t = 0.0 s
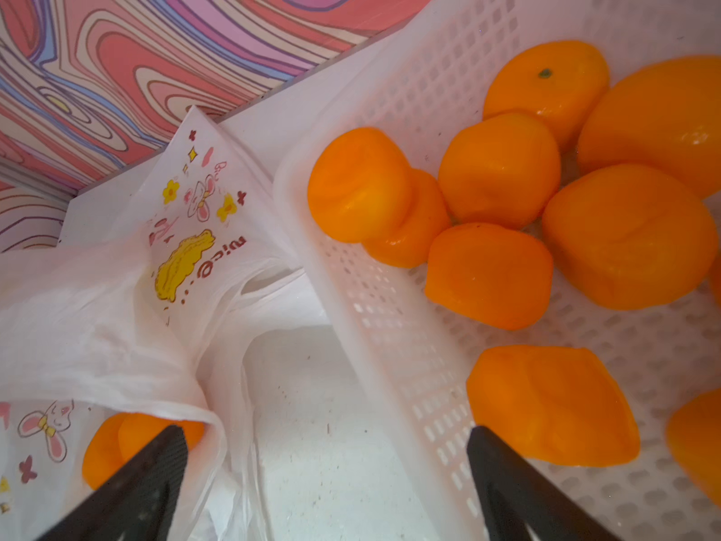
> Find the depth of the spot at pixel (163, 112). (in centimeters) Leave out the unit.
49.9
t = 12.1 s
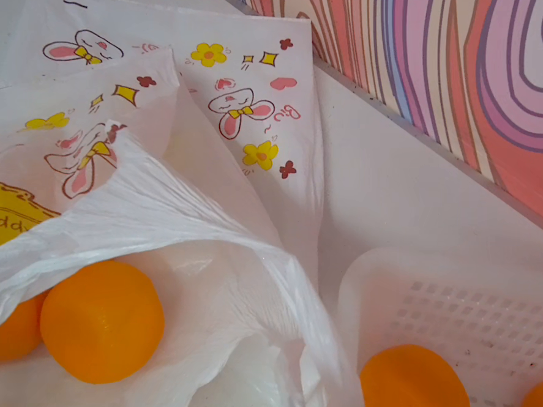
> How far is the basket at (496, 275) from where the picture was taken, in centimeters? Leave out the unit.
26.8
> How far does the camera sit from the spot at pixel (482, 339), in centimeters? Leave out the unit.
29.9
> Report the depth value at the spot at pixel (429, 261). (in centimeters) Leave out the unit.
26.8
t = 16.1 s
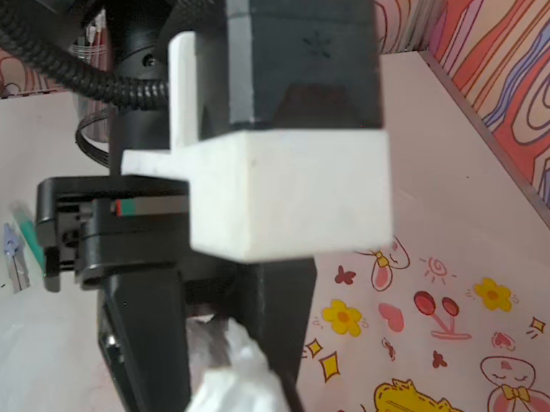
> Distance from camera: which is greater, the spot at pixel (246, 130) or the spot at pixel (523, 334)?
spot at pixel (523, 334)
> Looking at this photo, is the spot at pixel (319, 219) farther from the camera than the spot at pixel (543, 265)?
no
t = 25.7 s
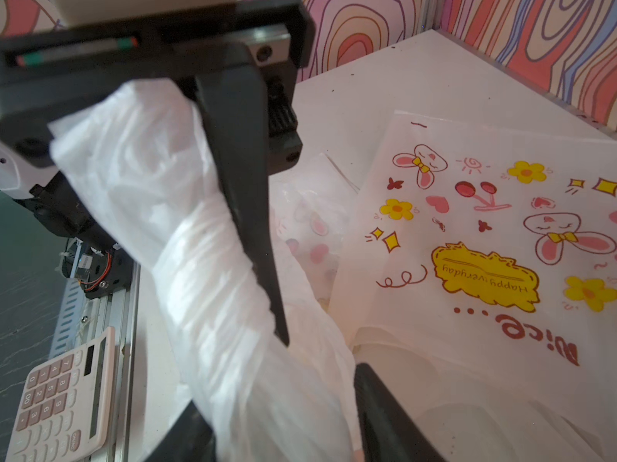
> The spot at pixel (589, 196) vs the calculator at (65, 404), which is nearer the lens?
calculator at (65, 404)
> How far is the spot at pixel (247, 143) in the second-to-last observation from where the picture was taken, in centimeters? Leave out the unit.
8.0
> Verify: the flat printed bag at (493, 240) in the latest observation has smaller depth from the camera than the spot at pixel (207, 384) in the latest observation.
no
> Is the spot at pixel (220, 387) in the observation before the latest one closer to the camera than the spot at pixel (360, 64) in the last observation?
yes
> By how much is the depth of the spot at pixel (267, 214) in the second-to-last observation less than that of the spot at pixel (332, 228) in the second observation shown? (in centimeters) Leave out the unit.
31.5
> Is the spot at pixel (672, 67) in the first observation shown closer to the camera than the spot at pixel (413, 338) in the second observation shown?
yes
